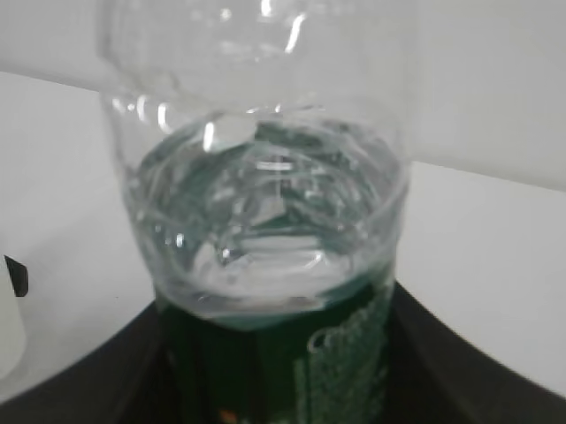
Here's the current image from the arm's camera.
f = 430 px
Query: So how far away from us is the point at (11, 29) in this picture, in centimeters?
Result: About 68.8 centimeters.
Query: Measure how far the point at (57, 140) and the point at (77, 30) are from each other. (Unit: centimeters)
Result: About 17.7 centimeters.
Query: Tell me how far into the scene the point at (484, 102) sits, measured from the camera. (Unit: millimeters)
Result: About 462 millimeters.
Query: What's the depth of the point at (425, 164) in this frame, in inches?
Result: About 20.7 inches.
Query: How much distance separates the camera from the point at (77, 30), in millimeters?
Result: About 637 millimeters.
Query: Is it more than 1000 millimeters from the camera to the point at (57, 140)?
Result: No.
